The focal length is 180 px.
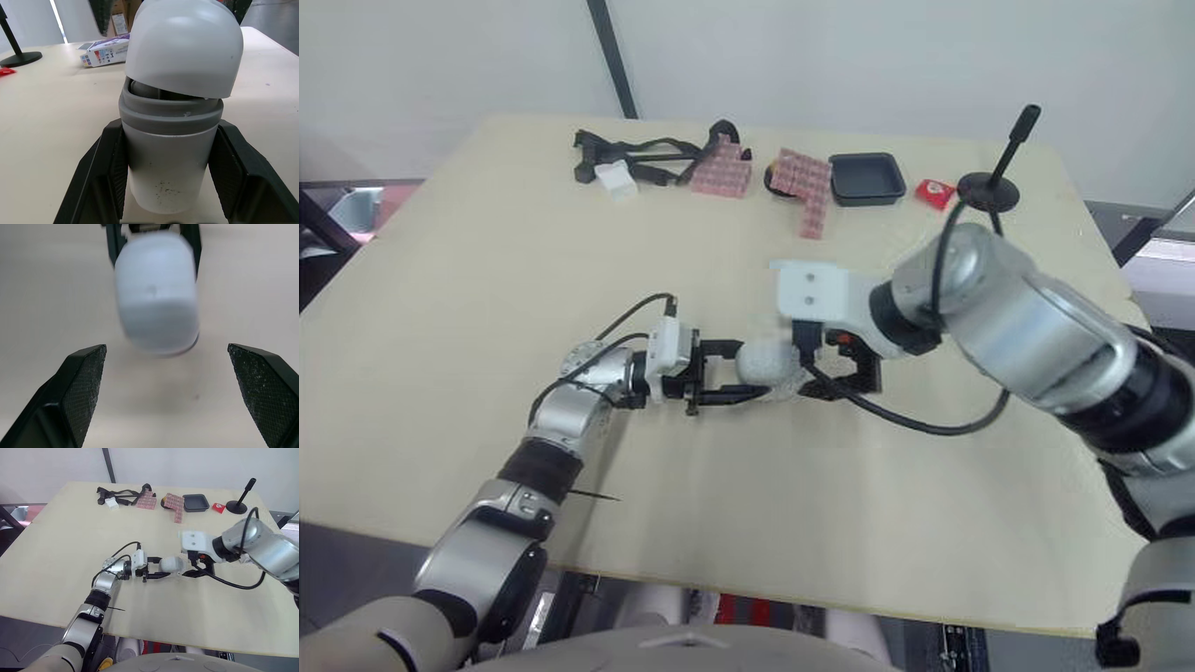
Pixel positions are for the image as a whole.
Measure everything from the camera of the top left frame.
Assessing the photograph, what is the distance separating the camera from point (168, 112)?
0.204 feet

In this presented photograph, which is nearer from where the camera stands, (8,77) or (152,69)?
(152,69)

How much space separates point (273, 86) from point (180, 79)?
0.223 m

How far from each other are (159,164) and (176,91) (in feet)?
0.101

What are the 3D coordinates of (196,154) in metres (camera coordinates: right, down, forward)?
(0.018, 0.017, 0.072)

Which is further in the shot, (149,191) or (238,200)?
(149,191)

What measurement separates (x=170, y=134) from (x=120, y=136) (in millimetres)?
22

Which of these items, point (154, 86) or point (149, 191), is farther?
point (149, 191)

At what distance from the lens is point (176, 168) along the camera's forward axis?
0.074 metres

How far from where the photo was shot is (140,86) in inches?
2.70

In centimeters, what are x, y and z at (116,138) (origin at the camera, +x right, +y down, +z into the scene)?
(-1.3, 1.0, 7.3)

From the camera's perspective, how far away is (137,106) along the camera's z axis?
6.5 cm

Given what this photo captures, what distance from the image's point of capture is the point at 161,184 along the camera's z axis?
8.1 cm

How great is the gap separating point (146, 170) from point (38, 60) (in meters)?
0.502

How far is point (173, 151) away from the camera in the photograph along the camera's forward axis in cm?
6.8

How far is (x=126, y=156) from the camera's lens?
85 millimetres

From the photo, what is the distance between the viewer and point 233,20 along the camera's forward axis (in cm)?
6.5
